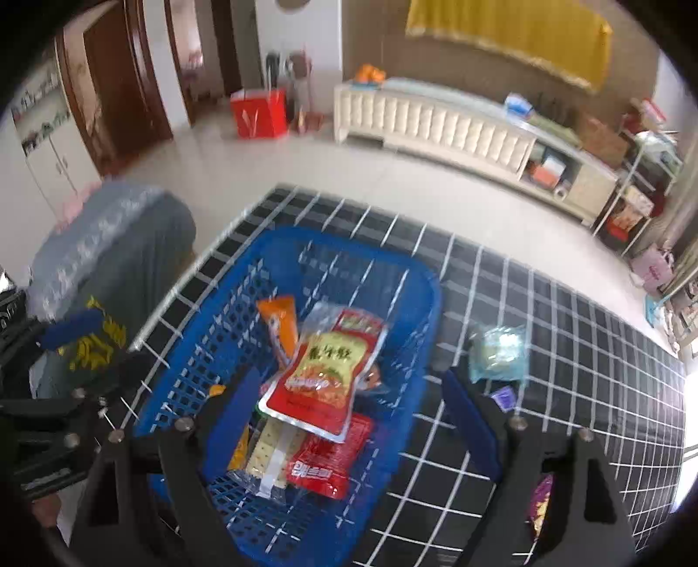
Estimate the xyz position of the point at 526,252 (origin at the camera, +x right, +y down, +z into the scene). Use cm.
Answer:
(79.4, -19.8, 100.0)

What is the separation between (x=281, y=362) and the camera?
0.26m

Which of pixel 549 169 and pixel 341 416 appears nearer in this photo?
pixel 341 416

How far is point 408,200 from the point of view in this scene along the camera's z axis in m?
1.16

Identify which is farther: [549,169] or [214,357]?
[549,169]

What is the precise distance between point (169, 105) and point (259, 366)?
116.93 inches

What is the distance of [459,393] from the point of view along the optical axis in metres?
0.09

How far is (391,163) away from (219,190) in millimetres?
973

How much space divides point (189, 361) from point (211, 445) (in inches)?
6.07

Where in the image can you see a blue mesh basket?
(345, 244)

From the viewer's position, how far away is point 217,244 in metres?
0.42

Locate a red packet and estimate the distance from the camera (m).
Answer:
(327, 462), 0.214 m

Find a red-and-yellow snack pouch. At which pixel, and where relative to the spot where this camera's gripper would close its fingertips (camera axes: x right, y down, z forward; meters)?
(327, 371), offset (-0.021, 0.030, 0.101)

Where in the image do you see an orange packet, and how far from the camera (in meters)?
(279, 323), 0.263 meters

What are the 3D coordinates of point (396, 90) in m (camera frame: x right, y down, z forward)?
(0.249, -1.101, 1.094)

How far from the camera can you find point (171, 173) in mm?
1465

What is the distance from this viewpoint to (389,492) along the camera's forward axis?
22.3 centimetres

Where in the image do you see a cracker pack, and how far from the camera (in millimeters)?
(271, 458), 208 millimeters

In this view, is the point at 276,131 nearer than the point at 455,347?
No

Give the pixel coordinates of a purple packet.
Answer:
(539, 502)

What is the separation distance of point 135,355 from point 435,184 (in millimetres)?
1403

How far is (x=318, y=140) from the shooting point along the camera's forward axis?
154.0 centimetres

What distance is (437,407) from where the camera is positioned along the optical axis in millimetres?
274
